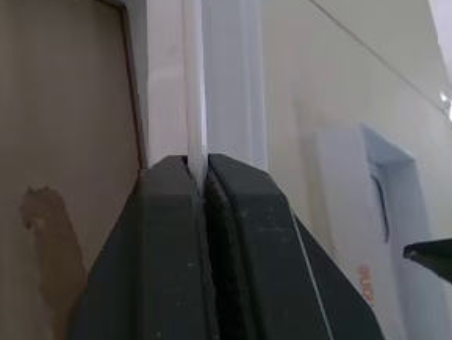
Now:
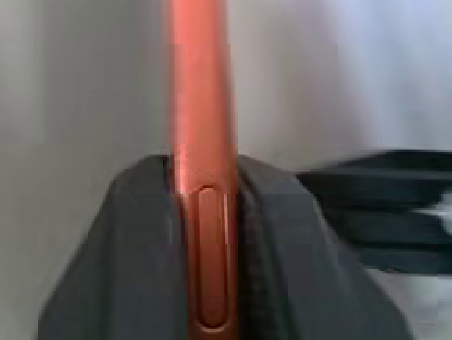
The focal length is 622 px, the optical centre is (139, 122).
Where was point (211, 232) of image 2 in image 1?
moved
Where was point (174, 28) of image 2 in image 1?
moved
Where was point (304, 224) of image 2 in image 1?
on the gripper
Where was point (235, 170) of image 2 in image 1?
on the gripper
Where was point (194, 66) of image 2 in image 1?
moved
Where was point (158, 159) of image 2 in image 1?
on the gripper
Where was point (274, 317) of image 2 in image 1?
on the gripper
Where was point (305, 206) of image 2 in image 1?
on the gripper
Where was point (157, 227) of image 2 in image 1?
on the gripper
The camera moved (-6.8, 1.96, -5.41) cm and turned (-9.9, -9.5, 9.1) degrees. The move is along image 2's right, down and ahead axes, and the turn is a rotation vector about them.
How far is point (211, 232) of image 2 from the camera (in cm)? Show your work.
Match in image 1: it moved, so can't triangulate
Depth by eye ≈ 7.5 cm
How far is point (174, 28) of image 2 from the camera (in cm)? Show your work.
Match in image 1: it moved, so can't triangulate
Depth by eye ≈ 8.8 cm
